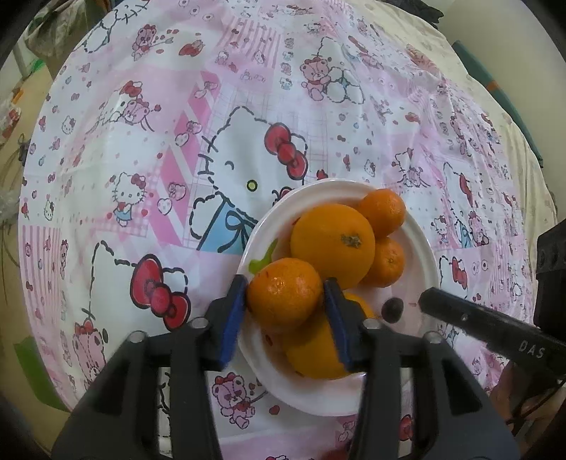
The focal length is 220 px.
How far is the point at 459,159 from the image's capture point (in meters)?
0.284

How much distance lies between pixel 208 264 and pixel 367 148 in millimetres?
191

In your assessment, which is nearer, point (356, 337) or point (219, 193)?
point (356, 337)

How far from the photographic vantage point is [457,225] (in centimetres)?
24.1

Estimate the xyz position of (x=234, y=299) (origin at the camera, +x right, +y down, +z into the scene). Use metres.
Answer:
(-0.023, 0.033, 0.096)

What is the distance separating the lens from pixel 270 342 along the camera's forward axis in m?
0.136

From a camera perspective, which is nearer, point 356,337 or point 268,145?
point 356,337

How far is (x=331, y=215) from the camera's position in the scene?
0.138 meters

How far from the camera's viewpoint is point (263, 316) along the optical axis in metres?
0.106

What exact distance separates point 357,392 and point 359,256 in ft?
0.395

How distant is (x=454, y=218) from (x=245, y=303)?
0.299 meters

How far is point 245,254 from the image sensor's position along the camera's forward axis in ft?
0.441

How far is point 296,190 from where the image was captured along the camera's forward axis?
15.9 cm

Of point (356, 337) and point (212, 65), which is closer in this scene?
point (356, 337)

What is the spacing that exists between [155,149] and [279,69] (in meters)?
0.181

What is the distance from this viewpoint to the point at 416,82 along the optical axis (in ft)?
0.970

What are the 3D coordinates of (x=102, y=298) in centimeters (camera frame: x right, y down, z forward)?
(-11.1, 4.4, 9.3)

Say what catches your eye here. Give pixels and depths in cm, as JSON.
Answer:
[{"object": "small dark fruit", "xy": [393, 309], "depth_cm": 16.4}, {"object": "white plate", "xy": [423, 244], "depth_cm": 19.1}, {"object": "large orange", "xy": [333, 241], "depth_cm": 13.2}, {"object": "mandarin", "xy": [285, 292], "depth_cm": 10.3}]
